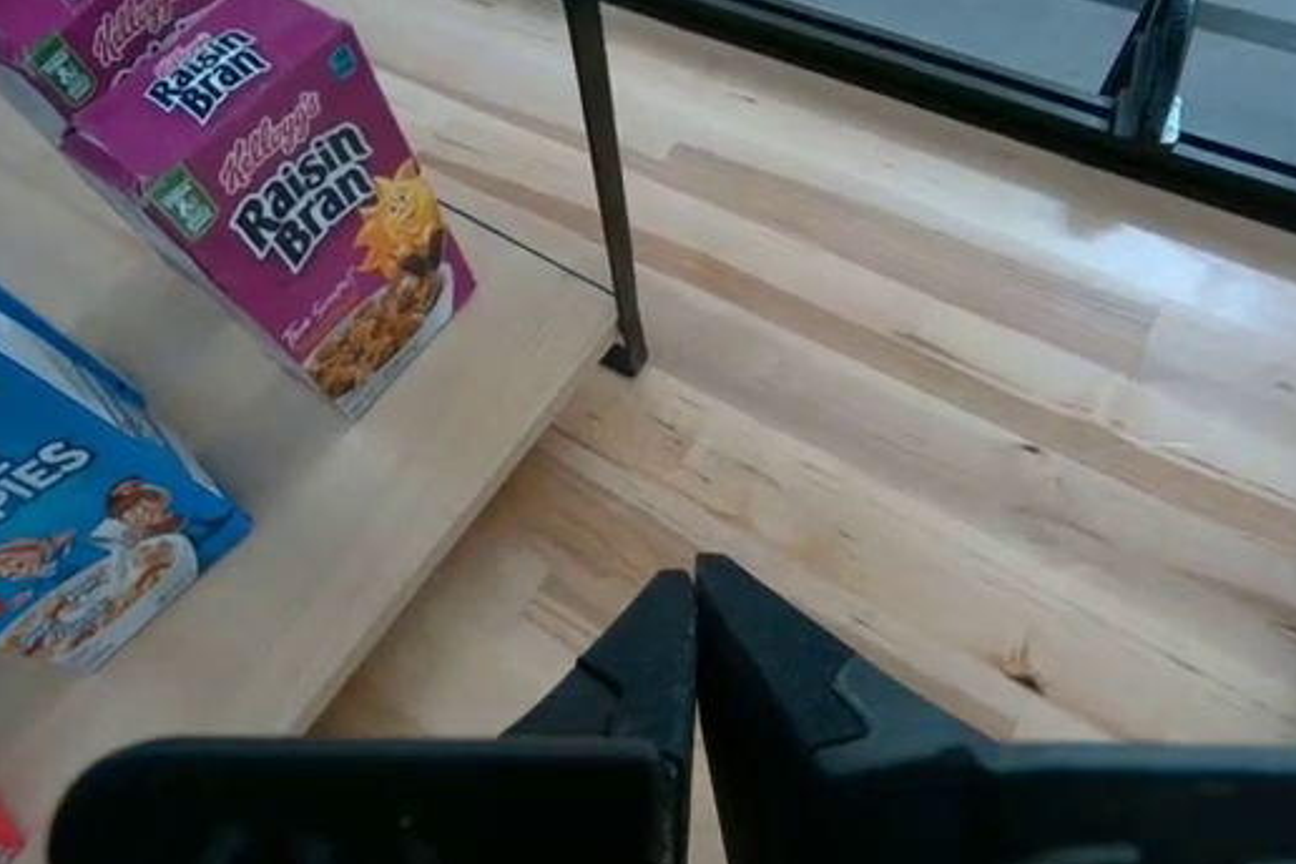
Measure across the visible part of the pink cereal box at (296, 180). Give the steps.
Real size ≈ 12.6 cm
Opposite edges: (166, 50), (441, 326)
Size in pixels = √((441 - 166)² + (326 - 50)²) = 390 px
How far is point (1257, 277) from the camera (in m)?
0.335
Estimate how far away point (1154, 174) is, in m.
0.357
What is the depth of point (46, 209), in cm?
44.0
